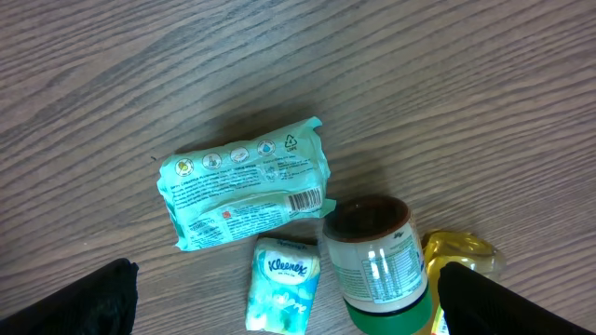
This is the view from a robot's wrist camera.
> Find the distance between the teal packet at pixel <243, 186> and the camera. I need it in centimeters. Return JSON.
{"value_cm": 21.6}
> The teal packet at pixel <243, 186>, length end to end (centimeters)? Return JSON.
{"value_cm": 12.0}
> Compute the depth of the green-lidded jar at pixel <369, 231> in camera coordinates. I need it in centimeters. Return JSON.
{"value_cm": 20.1}
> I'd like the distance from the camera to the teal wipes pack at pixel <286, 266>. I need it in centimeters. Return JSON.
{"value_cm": 23.1}
